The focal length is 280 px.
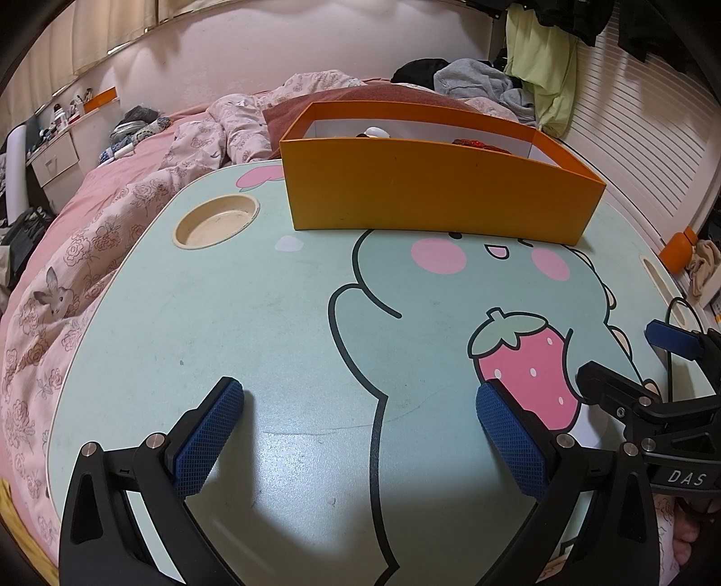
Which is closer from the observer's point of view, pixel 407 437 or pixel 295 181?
pixel 407 437

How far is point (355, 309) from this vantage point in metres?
0.142

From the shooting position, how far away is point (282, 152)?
0.143 m

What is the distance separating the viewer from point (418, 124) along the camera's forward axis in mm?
223

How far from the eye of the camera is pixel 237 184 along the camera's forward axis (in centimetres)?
24.2

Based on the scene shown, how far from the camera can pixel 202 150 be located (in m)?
0.430

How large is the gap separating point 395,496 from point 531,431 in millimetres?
55

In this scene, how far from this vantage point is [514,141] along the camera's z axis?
0.223 meters

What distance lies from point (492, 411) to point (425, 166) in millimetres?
132

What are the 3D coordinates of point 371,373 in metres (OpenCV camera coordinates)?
(0.006, 0.031, 0.119)

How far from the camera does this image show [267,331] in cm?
13.3

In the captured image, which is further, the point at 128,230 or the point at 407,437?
the point at 128,230

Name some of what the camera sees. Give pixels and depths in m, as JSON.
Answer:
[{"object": "lap table", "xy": [270, 315], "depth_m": 0.139}, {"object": "orange box", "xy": [432, 189], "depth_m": 0.156}]

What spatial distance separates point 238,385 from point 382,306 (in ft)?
0.263

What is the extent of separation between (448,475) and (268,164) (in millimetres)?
314

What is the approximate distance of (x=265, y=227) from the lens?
0.622 feet

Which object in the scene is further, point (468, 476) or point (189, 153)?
point (189, 153)

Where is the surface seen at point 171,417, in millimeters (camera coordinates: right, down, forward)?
(-88, 54, 100)
